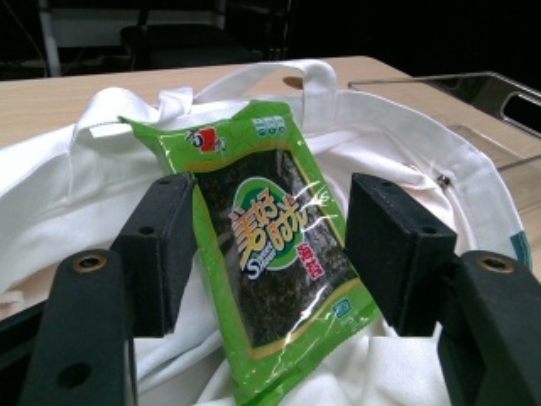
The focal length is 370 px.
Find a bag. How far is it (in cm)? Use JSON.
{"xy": [12, 208], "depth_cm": 13.8}
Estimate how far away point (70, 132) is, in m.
0.21
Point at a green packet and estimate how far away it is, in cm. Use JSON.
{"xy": [295, 303], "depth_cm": 18.7}
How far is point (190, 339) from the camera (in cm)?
18.2
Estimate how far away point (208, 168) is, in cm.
17.7
